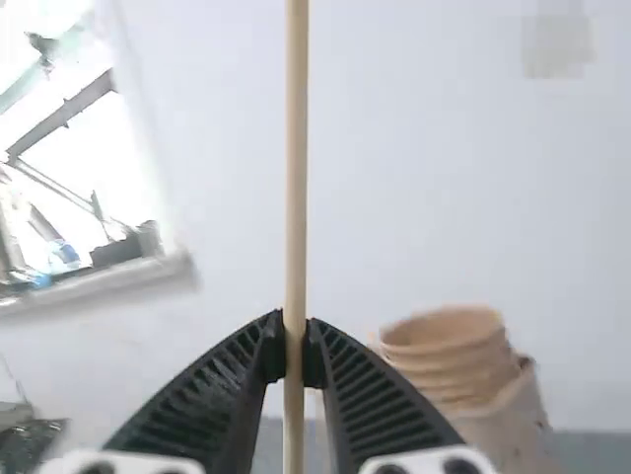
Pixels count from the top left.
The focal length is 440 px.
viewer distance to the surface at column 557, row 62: 43.9cm
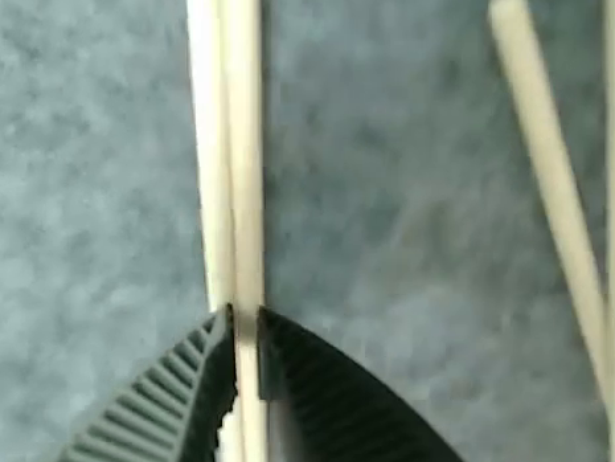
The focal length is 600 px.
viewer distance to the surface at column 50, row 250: 11.7cm
